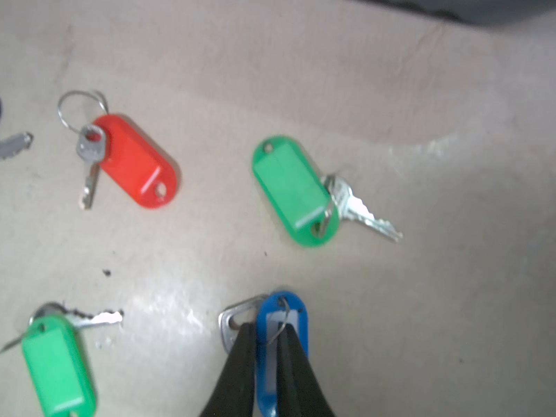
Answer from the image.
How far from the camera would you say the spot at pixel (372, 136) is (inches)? 4 in or so.
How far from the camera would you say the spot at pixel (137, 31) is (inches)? 4 in or so.
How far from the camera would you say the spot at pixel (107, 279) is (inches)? 4 in or so.
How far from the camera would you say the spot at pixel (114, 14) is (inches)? 4 in or so.
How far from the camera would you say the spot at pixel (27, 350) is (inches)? 4 in or so.
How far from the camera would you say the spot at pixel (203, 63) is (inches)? 4 in or so.
